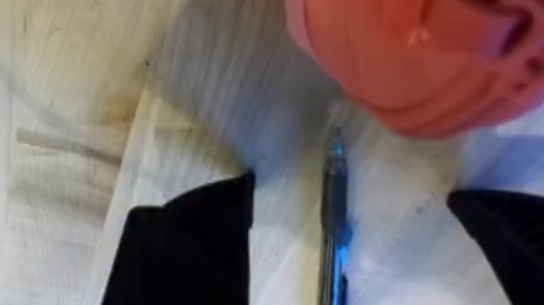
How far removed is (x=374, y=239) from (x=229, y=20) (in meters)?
0.13

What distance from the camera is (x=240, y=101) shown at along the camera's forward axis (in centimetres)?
18.3

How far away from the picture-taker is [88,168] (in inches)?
7.87

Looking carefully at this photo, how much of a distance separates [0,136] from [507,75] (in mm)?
194

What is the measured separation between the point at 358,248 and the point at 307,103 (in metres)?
0.09

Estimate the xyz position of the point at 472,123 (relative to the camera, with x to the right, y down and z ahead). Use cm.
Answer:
(4.2, -0.6, 9.5)

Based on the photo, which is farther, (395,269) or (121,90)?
(395,269)

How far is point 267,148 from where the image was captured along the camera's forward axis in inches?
7.67

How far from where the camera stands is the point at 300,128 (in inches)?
7.48

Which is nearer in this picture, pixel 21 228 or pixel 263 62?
pixel 263 62

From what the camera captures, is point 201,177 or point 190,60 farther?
point 201,177

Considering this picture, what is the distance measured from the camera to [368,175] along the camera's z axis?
20.3 cm

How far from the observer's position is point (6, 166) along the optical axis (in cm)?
19.9

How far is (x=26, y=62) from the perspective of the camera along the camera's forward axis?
173 millimetres

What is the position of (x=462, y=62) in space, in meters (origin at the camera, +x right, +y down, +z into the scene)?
(0.035, -0.016, 0.083)

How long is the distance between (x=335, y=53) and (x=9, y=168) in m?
0.16

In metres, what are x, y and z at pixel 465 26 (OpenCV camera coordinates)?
(0.032, -0.021, 0.076)

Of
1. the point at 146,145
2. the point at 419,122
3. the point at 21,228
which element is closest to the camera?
the point at 419,122

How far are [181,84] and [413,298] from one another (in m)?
0.17

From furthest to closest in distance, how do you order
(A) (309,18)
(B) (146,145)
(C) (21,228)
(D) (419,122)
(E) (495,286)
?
(E) (495,286), (C) (21,228), (B) (146,145), (A) (309,18), (D) (419,122)

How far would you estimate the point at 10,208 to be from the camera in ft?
0.69

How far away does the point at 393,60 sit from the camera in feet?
0.33

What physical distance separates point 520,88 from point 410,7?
0.079 feet
